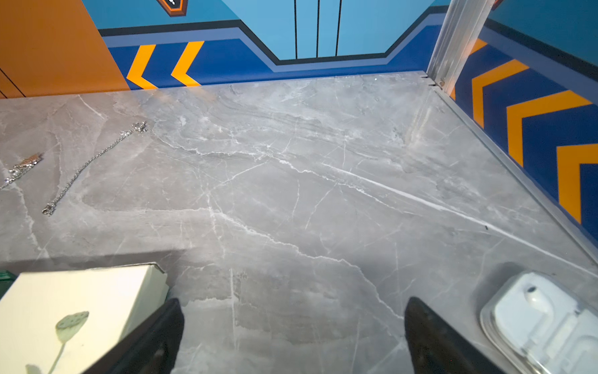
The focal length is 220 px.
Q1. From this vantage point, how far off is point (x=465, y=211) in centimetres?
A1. 21.0 cm.

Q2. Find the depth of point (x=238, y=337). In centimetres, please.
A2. 15.1 cm.

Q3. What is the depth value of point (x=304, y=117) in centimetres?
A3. 31.3 cm.

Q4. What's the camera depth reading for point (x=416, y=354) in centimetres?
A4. 8.9 cm.

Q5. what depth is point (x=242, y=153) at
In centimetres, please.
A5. 26.8 cm.

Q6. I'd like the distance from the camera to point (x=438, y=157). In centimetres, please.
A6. 25.5 cm.

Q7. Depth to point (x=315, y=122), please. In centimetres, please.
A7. 30.6 cm.

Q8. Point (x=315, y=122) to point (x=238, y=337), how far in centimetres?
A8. 24.4 cm.

